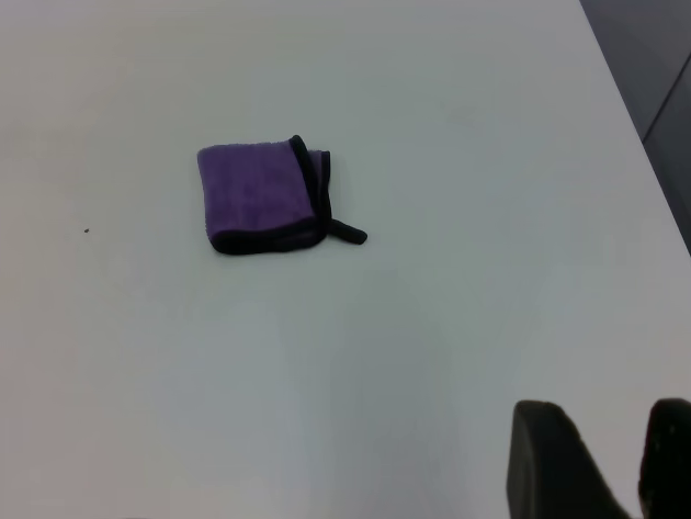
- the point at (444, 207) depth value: 60.9 centimeters
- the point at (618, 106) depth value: 69.0 centimeters
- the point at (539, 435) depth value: 10.8 centimeters
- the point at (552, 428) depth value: 11.1 centimeters
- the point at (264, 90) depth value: 68.6 centimeters
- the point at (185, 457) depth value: 47.4 centimeters
